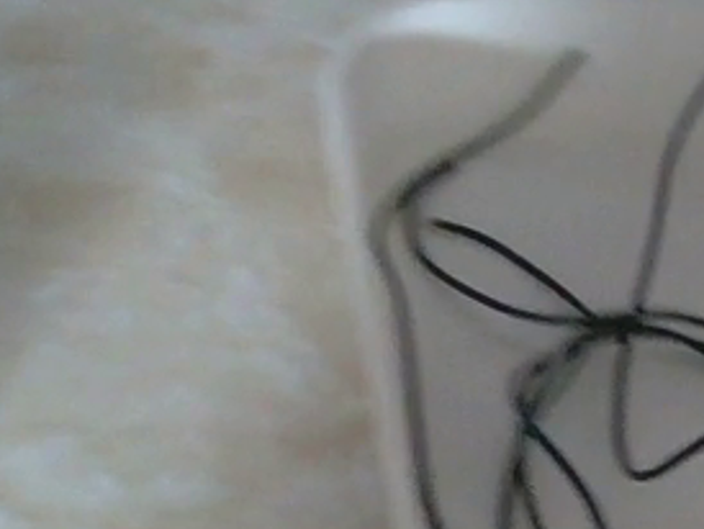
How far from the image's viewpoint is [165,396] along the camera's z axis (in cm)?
34.0

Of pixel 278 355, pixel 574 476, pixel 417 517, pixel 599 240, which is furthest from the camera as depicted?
pixel 599 240

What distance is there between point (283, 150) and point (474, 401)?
0.451 feet

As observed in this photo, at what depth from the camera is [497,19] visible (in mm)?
368

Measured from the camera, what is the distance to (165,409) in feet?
1.102

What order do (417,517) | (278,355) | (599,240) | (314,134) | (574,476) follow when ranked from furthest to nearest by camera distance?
(314,134), (599,240), (278,355), (574,476), (417,517)

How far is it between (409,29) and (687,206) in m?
0.123

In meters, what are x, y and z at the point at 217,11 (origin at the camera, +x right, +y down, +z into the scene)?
(-0.056, -0.107, 0.466)

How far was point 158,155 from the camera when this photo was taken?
41.1 centimetres

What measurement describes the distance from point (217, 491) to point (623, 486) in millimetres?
126

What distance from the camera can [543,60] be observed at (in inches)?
14.96

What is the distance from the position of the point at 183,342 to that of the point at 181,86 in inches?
5.06

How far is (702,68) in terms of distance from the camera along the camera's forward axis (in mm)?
370

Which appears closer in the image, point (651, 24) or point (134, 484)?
point (134, 484)

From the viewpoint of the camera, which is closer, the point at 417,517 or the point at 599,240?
the point at 417,517

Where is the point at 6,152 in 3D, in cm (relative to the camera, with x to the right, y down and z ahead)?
(-12.8, -4.0, 41.3)

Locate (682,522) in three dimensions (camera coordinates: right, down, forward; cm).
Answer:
(10.2, 8.0, 29.7)

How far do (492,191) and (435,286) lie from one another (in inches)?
2.01

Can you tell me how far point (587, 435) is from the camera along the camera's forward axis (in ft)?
1.042

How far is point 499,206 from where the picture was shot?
382mm

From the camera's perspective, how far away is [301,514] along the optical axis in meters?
0.310

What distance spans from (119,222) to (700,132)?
0.220 metres

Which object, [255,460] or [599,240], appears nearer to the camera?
[255,460]
